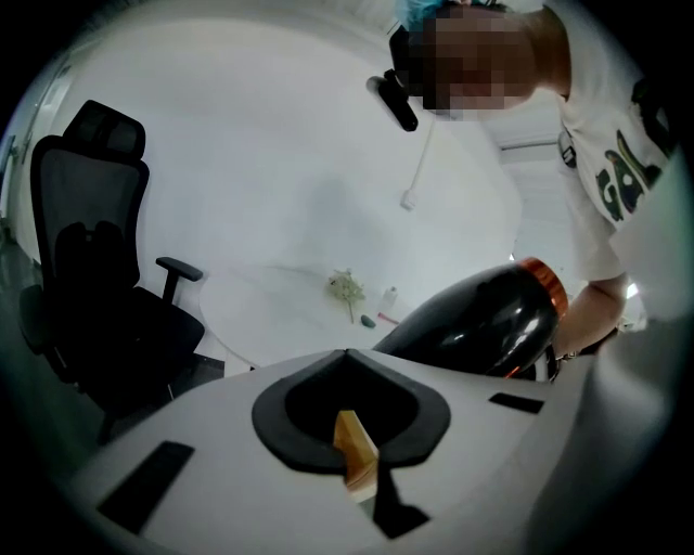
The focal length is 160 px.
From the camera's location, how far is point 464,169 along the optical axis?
0.954 metres

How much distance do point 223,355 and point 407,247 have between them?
129.1 cm

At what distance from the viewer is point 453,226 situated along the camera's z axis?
3.455ft

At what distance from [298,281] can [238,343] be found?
1.359 feet

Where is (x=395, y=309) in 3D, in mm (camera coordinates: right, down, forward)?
(262, 186, 846)

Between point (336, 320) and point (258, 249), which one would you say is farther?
point (258, 249)

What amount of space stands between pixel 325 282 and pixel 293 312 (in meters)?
0.391

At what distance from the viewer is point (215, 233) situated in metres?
0.613

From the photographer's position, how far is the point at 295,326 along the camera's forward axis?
1.152 ft

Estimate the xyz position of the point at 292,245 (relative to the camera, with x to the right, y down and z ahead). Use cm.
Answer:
(-25.6, -13.9, 74.7)

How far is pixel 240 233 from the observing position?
2.144 ft

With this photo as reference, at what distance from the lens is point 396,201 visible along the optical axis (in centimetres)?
85.4

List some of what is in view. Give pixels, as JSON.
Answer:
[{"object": "black office chair", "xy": [98, 271]}]

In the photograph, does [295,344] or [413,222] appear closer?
[295,344]

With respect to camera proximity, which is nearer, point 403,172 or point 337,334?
point 337,334

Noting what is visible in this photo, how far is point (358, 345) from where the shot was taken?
385mm

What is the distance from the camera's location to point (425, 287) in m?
1.113

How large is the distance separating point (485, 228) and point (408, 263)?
3.206 ft
